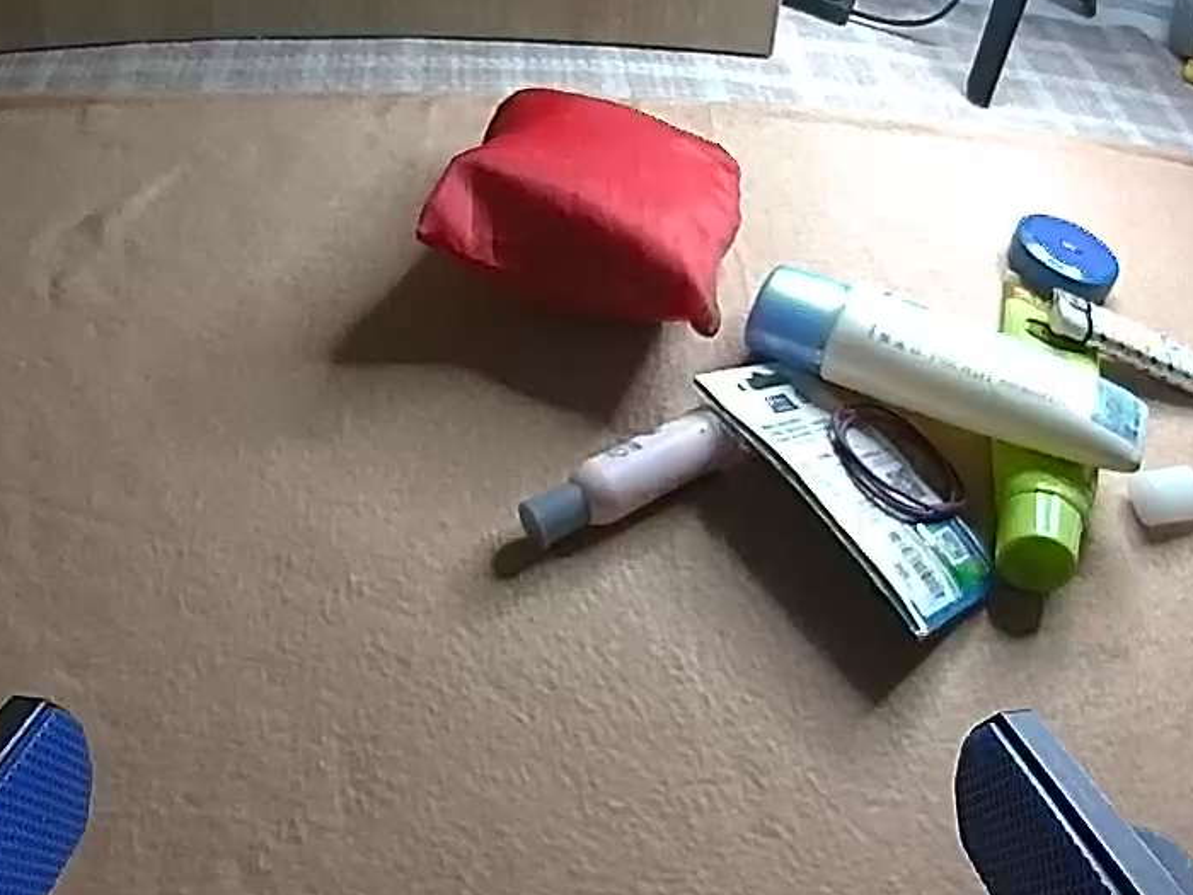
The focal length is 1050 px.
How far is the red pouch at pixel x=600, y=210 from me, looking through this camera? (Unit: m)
Depth: 0.346 meters.

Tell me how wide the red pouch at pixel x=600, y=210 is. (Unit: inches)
Around 4.1 inches, I'd say.

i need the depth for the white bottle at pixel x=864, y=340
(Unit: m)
It's 0.337 meters away.

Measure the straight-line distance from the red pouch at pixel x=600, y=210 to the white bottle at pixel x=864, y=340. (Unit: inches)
About 3.9 inches apart.

